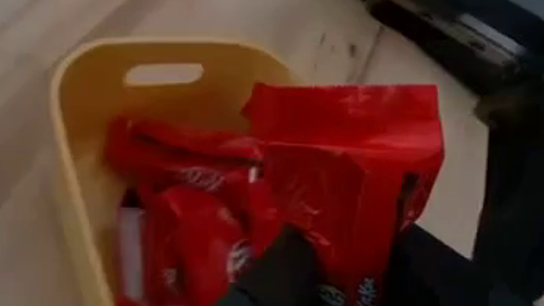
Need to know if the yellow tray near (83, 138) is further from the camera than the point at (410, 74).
no
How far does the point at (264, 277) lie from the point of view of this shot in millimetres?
78
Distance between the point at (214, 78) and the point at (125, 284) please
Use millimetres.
97
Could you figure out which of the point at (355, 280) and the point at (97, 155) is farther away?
point at (97, 155)
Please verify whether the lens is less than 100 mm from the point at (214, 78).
no
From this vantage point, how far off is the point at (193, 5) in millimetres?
295
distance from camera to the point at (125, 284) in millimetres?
196
